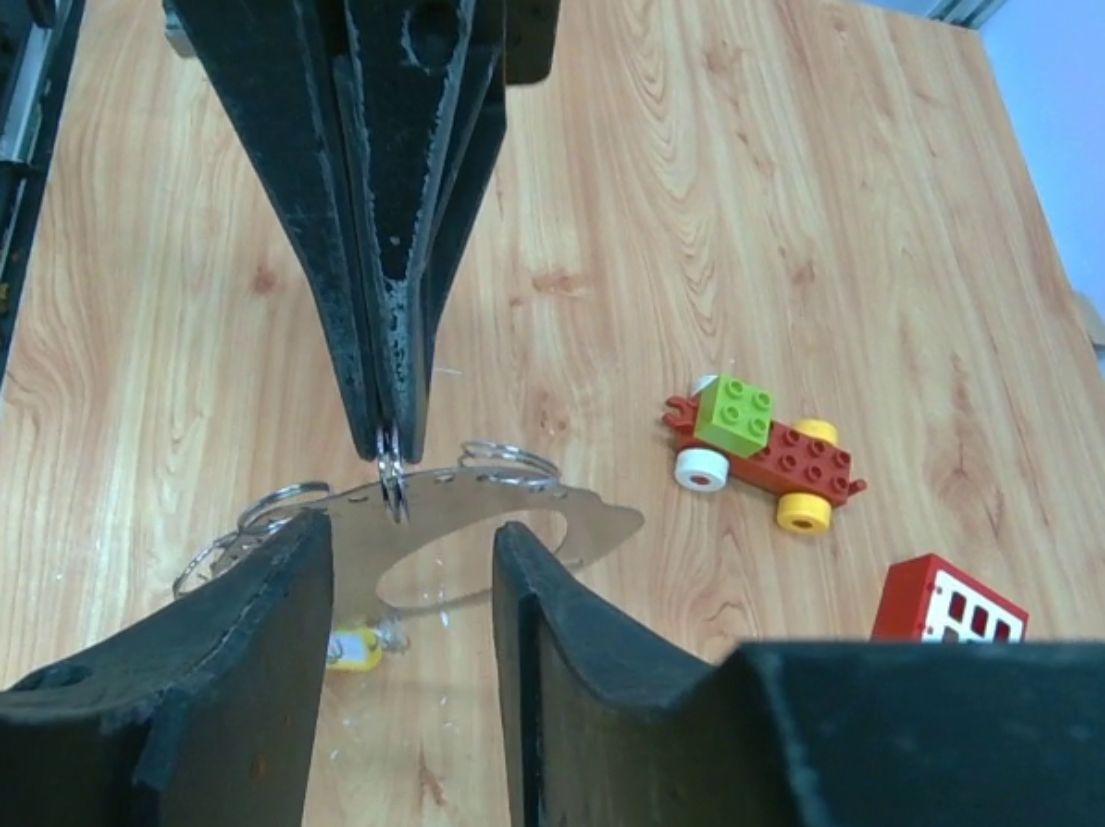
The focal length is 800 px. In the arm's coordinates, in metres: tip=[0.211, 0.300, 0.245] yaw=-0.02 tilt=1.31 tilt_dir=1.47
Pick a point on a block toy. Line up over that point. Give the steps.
Block toy: pixel (943, 605)
Where the gripper would land: (281, 686)
Gap right in the picture ≈ 0.335 m
Gap up in the picture ≈ 0.046 m
Picture right, in the arm's axes = (cos(yaw), sin(yaw)) = (cos(-0.02), sin(-0.02)) = (1.000, -0.020)
Picture up, in the arm's axes = (-sin(yaw), cos(yaw)) = (0.020, 1.000)
Move = gap right × picture right + gap up × picture up = 0.335 × (1.000, -0.020) + 0.046 × (0.020, 1.000) = (0.336, 0.039) m
Goal = tip + move = (0.211, 0.300) + (0.336, 0.039) = (0.547, 0.339) m
Distance to move = √(0.336² + 0.039²) = 0.338 m
Lined up already (within 0.02 m)? 0.338 ≥ 0.02, so no
